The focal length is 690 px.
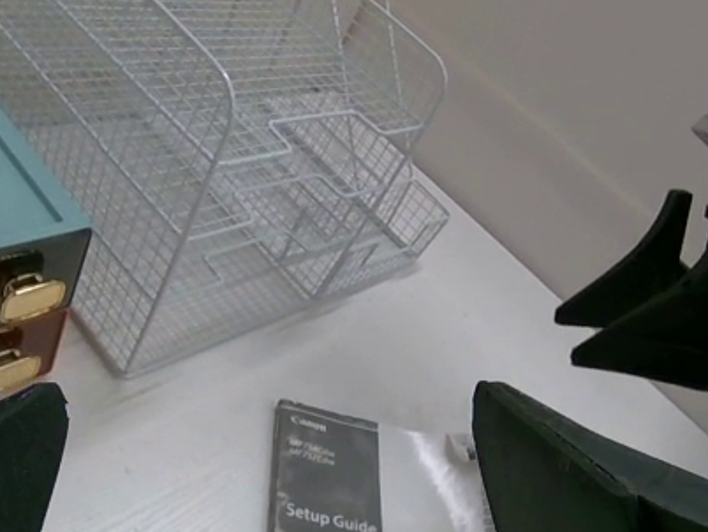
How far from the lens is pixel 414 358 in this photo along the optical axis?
2.209 feet

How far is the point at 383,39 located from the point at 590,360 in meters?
0.634

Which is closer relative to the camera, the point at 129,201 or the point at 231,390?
the point at 231,390

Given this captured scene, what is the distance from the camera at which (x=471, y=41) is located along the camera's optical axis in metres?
0.893

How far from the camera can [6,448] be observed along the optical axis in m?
0.112

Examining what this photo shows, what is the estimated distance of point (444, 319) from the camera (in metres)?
0.744

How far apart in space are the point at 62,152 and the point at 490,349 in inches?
18.76

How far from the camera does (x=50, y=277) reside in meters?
0.388

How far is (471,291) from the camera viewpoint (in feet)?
2.638

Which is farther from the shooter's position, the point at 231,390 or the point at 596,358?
the point at 231,390

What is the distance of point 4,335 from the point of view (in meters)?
0.394

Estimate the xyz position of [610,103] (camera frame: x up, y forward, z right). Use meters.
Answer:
(0.181, 0.813, 0.285)

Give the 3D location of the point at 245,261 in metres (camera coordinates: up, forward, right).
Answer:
(0.004, 0.660, -0.104)

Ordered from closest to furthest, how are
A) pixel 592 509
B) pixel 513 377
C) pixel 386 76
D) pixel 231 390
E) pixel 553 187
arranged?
pixel 592 509
pixel 231 390
pixel 513 377
pixel 553 187
pixel 386 76

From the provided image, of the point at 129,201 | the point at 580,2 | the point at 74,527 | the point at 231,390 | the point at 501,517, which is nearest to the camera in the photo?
the point at 501,517

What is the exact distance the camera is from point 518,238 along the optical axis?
35.90 inches

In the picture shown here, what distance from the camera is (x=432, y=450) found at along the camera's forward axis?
0.592 metres

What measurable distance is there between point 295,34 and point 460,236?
31.8 centimetres

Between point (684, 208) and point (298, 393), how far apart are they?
31.5cm

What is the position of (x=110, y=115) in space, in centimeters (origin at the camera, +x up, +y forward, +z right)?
(15.9, 71.9, -25.7)

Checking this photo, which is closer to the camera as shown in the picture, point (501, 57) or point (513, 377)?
point (513, 377)

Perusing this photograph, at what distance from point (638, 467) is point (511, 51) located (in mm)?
835

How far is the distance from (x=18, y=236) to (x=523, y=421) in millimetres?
321
